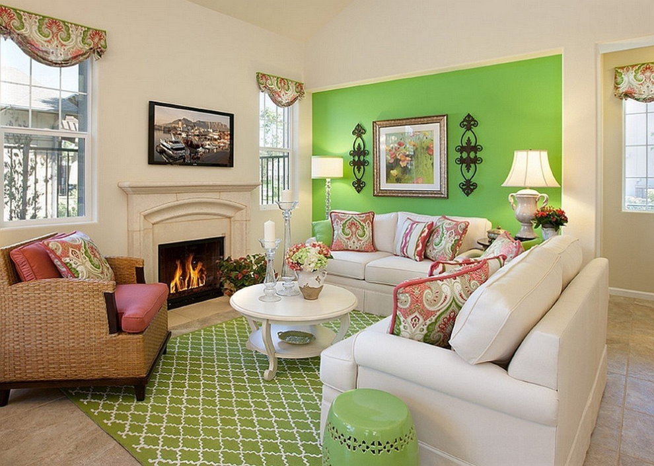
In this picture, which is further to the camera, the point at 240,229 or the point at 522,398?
the point at 240,229

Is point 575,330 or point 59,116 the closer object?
point 575,330

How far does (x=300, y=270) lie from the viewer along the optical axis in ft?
10.1

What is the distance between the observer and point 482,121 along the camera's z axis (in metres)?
4.72

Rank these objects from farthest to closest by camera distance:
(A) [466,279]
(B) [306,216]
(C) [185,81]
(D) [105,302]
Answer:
(B) [306,216] > (C) [185,81] > (D) [105,302] > (A) [466,279]

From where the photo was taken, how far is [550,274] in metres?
1.91

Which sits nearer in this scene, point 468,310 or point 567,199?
point 468,310

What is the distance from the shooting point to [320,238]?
5008mm

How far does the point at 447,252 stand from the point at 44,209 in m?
3.50

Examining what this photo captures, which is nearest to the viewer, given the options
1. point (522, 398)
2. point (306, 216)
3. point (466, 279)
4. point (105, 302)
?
point (522, 398)

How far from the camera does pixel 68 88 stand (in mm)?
3748

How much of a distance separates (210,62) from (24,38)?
5.82ft

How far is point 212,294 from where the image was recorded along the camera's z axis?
16.3 feet

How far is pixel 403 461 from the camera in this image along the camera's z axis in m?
1.56

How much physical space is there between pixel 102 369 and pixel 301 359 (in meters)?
1.30

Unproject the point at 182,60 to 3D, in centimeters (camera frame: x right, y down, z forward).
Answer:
(-144, -172, 448)

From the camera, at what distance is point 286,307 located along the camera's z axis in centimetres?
293

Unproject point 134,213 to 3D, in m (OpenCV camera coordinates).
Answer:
(-1.77, -0.18, 4.13)

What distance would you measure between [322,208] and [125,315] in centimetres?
381

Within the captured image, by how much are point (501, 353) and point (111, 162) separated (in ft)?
12.0

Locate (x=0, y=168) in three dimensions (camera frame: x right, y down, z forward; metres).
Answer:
(-2.45, -0.48, 3.37)

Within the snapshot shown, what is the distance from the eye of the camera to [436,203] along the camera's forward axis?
5.10 meters

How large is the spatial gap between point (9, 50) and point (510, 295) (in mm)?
3888
